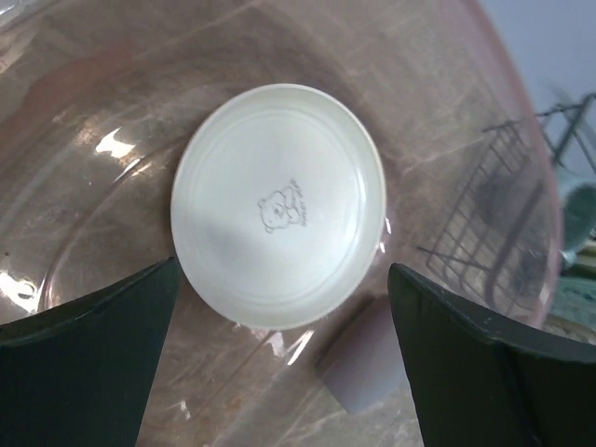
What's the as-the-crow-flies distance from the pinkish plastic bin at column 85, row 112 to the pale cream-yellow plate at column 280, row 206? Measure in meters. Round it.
about 0.16 meters

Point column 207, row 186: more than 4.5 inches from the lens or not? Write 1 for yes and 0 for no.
1

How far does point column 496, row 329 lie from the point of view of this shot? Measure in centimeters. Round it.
about 8 centimeters

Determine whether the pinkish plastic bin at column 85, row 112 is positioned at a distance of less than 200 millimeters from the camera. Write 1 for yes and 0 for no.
0

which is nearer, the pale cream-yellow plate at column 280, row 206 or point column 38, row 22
point column 38, row 22

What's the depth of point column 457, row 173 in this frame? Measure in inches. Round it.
about 17 inches

